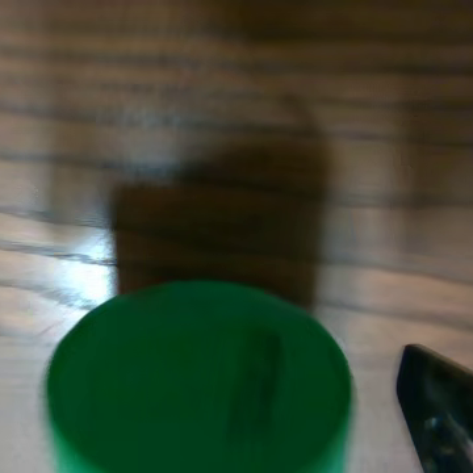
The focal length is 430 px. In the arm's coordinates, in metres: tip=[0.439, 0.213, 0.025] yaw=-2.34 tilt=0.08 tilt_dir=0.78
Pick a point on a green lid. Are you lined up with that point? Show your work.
Green lid: at (199, 385)
Going straight down, the gripper lands at: (175, 391)
Error right in the image: about 0.005 m
Error up in the image: about 0.009 m
Image right, in the arm's axes = (cos(yaw), sin(yaw)) = (cos(-2.34), sin(-2.34)) = (-0.696, -0.718)
Image up, in the arm's axes = (-sin(yaw), cos(yaw)) = (0.718, -0.696)
Move = error right * image right + error up * image up = 0.005 * (-0.696, -0.718) + 0.009 * (0.718, -0.696) = (0.003, -0.010) m
Goal = tip + move = (0.439, 0.213) + (0.003, -0.010) = (0.442, 0.203) m
Distance to move = sqrt(0.003^2 + (-0.010)^2) = 0.010 m
Lined up (within 0.02 m)? 0.010 < 0.02, so yes
